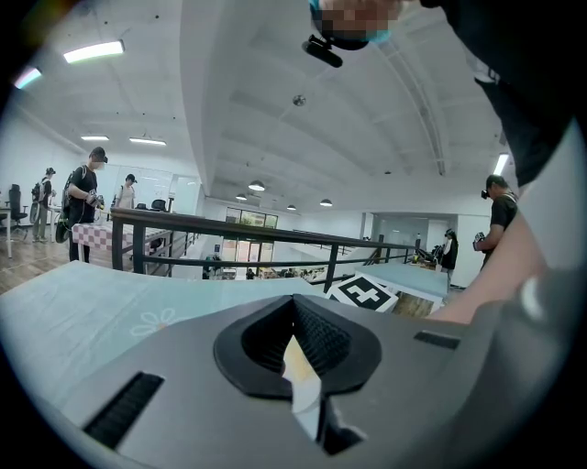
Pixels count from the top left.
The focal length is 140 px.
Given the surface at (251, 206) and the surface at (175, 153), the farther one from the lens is the surface at (251, 206).
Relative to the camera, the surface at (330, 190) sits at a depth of 5.86m.
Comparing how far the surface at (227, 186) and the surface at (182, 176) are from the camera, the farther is the surface at (227, 186).
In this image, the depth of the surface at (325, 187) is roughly 5.86m.
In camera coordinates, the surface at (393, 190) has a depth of 4.15m.
